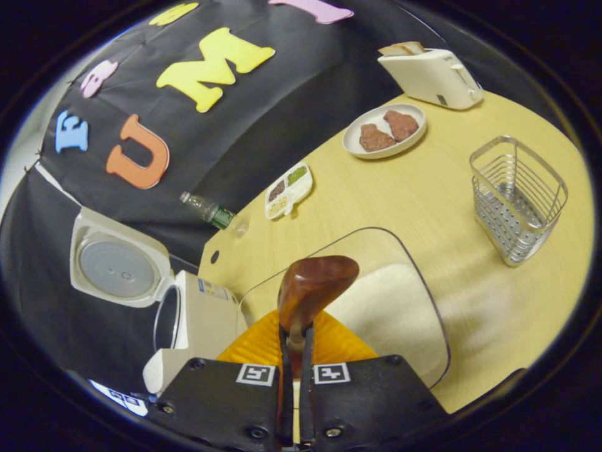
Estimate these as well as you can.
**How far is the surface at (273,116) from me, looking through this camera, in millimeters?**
About 558 millimeters.

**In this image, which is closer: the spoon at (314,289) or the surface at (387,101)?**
The spoon at (314,289) is in front.

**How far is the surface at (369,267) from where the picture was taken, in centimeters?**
Around 26.2 centimeters.

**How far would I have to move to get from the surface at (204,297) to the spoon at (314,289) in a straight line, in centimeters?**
That's roughly 27.9 centimeters.

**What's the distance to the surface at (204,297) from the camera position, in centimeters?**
Close to 28.1 centimeters.

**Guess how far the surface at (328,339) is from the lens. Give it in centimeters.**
The camera is 9.3 centimeters from the surface at (328,339).

